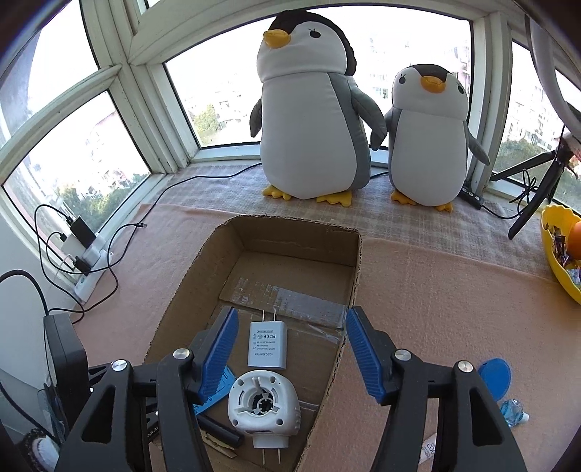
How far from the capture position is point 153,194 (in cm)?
50.0

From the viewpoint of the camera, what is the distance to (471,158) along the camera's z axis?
10.59 inches

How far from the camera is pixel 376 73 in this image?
0.261 metres

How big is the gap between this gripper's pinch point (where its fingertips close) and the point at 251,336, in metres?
0.103

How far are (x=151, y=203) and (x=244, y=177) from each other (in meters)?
0.256

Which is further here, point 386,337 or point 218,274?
point 218,274

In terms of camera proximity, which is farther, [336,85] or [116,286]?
[116,286]

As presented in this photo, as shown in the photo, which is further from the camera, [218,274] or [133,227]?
[133,227]

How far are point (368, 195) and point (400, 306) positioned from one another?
193mm

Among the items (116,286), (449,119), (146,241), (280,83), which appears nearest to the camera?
(449,119)

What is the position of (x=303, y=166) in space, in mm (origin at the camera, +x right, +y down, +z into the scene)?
(18, -126, 307)

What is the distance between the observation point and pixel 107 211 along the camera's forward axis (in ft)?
1.443

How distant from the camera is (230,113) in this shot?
444 mm

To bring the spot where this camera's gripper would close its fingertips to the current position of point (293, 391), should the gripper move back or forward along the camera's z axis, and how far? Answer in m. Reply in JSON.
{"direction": "forward", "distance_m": 0.025}

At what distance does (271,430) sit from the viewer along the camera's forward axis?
0.412 ft

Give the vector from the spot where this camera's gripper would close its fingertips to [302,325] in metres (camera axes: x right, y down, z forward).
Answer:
(0.010, 0.040, 0.100)

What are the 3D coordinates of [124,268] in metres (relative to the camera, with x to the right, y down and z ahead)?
(-0.330, 0.029, 0.356)

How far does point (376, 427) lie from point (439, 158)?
1.053 ft

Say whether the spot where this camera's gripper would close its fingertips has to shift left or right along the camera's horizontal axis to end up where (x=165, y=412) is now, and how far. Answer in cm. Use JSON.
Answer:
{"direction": "left", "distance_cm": 3.8}

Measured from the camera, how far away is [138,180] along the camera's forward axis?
0.507 meters

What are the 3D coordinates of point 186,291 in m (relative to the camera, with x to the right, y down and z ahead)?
(-0.115, 0.041, 0.226)

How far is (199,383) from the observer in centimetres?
6.4

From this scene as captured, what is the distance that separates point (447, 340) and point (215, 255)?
28.6 cm

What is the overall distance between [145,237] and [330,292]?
1.263ft

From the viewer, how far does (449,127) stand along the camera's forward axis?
0.197 meters

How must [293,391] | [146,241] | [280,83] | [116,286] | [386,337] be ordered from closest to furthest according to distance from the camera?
[386,337] → [293,391] → [280,83] → [116,286] → [146,241]

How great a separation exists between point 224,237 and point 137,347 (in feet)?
0.689
